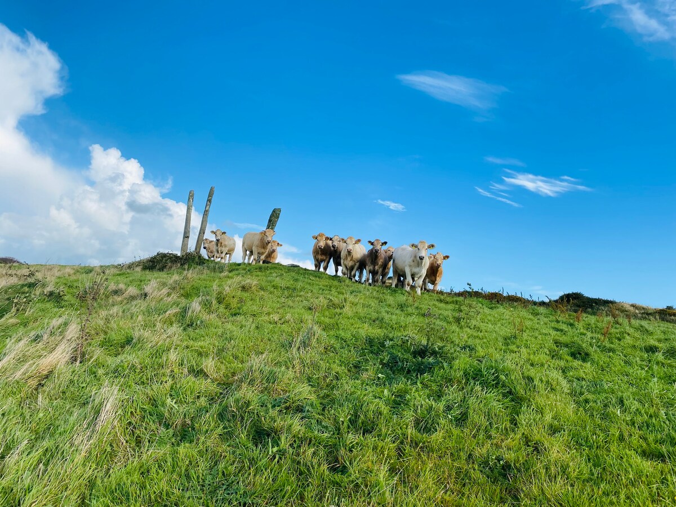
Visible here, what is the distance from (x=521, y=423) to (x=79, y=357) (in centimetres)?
655

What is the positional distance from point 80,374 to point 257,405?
110 inches

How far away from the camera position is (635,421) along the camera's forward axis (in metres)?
4.98

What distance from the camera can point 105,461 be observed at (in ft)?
12.5

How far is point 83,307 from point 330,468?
874 cm

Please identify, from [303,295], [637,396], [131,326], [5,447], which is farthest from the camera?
[303,295]

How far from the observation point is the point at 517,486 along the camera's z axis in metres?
3.75

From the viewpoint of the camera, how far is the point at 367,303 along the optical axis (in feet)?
36.8

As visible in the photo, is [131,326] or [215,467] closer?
[215,467]

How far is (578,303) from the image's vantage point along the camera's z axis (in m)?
21.2

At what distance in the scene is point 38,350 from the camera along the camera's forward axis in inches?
224

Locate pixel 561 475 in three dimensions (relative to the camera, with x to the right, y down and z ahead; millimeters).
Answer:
(2375, 2352, 3898)

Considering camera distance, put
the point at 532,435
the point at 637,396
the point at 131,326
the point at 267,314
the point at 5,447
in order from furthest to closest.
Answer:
the point at 267,314 > the point at 131,326 > the point at 637,396 > the point at 532,435 > the point at 5,447

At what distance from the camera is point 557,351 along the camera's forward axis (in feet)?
26.0

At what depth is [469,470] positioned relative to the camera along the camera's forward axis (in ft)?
12.9

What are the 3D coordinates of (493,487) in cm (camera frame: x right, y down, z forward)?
(159, 238, 374)

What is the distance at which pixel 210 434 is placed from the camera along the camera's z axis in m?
4.21

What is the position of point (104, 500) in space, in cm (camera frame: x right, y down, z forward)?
(-212, 224, 333)

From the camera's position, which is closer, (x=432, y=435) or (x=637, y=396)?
(x=432, y=435)

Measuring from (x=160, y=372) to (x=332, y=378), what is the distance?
8.42ft

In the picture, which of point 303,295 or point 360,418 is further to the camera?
point 303,295

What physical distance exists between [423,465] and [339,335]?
3.85 metres

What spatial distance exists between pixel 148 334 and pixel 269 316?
2.81m
